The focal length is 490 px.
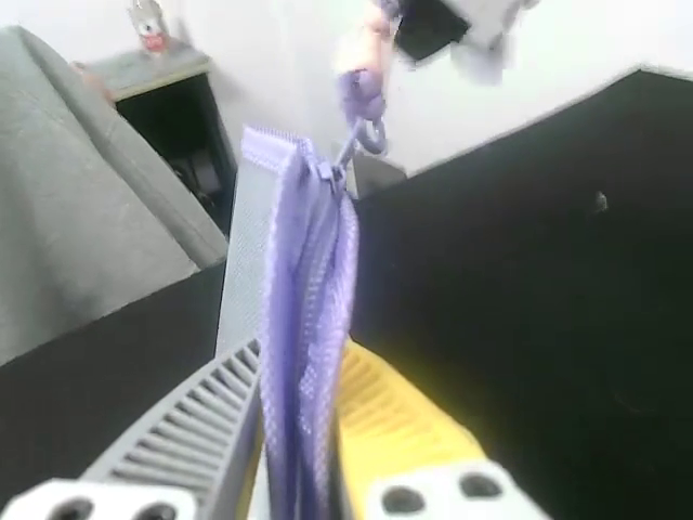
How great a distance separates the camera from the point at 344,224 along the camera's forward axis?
0.346 ft

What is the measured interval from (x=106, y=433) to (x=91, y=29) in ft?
5.017

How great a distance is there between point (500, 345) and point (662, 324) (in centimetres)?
9.2

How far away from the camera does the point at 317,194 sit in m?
0.106

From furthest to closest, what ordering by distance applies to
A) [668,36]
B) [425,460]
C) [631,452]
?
[668,36] > [631,452] > [425,460]

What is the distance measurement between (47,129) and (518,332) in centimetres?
41.4

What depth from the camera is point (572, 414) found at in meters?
0.259

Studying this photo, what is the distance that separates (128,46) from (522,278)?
1593 mm

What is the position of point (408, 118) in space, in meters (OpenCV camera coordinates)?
(0.175, -0.320, 1.171)

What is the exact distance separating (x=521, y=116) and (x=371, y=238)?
59.2cm

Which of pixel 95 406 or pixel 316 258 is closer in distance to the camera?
pixel 316 258

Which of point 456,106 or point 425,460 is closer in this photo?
point 425,460

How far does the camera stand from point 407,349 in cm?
31.5

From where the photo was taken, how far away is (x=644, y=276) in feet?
1.049

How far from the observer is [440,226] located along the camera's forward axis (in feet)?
1.333

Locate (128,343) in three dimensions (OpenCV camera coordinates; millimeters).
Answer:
(-157, 69, 375)

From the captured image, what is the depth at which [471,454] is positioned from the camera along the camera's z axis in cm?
7.8

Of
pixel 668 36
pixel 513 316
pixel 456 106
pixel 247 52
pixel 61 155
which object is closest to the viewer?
pixel 513 316

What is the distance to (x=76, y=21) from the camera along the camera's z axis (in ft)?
4.790

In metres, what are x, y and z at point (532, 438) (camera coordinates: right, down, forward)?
(0.101, 0.095, 0.254)

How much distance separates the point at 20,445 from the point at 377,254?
0.919ft

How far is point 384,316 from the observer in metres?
0.341
